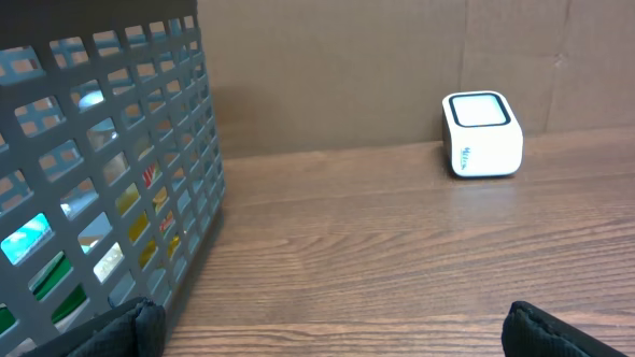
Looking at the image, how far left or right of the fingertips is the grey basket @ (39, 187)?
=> Left by 13.3 cm
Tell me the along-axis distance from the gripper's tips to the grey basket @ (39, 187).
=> 7.4 cm
